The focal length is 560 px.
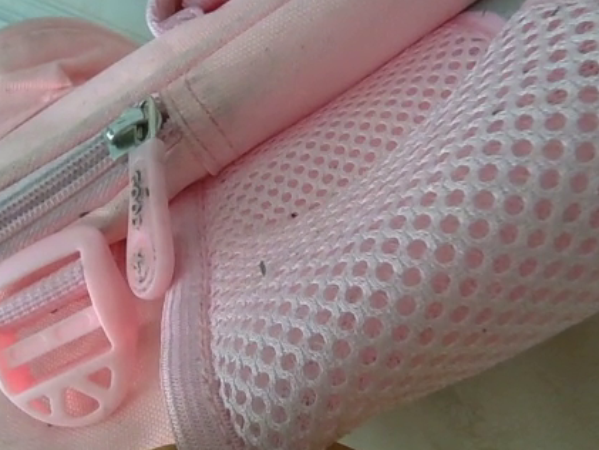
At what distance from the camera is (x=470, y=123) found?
0.309ft

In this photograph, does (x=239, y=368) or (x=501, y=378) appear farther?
(x=501, y=378)

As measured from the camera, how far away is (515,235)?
3.36 inches

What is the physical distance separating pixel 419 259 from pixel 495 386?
186 mm

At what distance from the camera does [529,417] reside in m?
0.227

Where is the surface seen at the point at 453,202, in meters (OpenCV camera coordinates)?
(0.023, -0.003, 0.088)

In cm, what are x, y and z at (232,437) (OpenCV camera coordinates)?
(-0.9, 2.9, 7.4)

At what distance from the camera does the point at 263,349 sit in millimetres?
76

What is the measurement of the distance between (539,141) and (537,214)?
1.1 centimetres

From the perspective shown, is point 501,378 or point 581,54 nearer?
point 581,54

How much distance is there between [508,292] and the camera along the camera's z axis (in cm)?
8.8

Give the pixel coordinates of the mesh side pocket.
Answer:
(431,211)

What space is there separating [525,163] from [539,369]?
0.564 feet

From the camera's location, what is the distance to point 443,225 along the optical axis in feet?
0.285

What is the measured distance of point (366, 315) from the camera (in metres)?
0.081

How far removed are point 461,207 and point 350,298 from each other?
0.022 m

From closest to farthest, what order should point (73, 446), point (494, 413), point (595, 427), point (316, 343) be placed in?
point (316, 343) < point (73, 446) < point (595, 427) < point (494, 413)

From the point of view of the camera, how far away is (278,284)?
82mm
